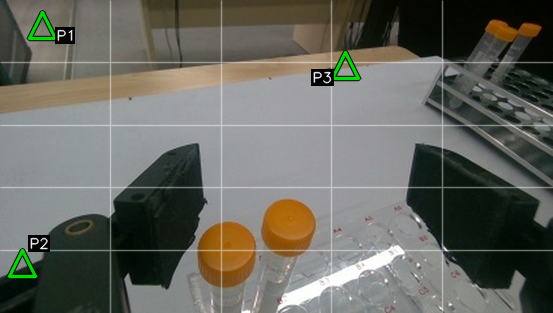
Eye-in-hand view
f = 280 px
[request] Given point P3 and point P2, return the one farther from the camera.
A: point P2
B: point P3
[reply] B
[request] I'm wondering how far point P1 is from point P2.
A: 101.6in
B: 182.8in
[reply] A
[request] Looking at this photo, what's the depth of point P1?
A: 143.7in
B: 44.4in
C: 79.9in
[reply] C
